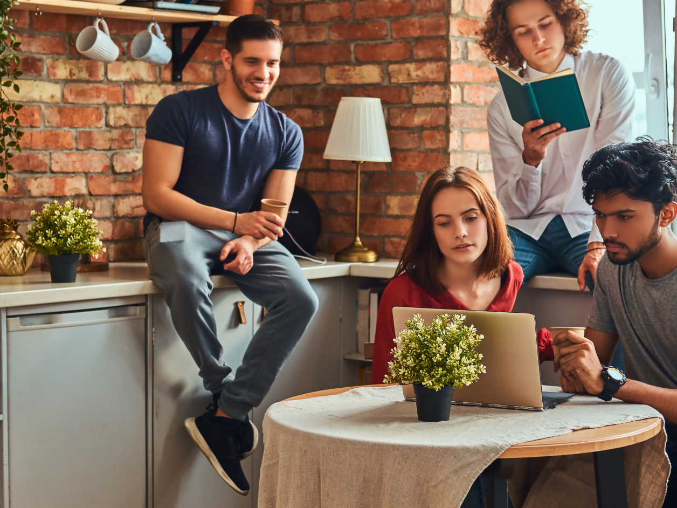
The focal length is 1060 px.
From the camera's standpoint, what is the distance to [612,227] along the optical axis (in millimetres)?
2351

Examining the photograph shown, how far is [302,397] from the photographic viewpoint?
224cm

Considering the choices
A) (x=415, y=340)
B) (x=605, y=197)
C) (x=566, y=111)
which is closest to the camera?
(x=415, y=340)

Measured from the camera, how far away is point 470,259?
97.0 inches

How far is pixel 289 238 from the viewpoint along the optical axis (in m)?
3.72

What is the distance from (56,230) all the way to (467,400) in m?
1.38

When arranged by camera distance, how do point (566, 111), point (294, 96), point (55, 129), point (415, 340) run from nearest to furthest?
point (415, 340)
point (566, 111)
point (55, 129)
point (294, 96)

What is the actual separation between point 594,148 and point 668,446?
3.70ft

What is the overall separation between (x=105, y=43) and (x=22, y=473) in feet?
4.46

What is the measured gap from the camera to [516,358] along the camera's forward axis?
2.03 m

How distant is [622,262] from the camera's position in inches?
92.9

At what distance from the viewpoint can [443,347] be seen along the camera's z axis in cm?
193

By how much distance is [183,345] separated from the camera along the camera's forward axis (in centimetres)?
311

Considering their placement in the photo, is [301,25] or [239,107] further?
[301,25]

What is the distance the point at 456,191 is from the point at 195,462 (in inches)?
49.1

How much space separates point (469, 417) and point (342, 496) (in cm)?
31

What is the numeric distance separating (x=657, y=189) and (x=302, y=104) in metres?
1.91

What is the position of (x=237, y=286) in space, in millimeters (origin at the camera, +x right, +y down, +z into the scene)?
(-294, 94, 3121)

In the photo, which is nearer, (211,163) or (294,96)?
(211,163)

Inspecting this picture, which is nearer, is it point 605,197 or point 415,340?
point 415,340

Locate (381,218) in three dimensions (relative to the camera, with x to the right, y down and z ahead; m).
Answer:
(0.15, -0.13, 3.80)

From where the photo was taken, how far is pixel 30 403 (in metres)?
2.75

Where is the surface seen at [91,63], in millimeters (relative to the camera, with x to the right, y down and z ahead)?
(-799, -614, 3480)
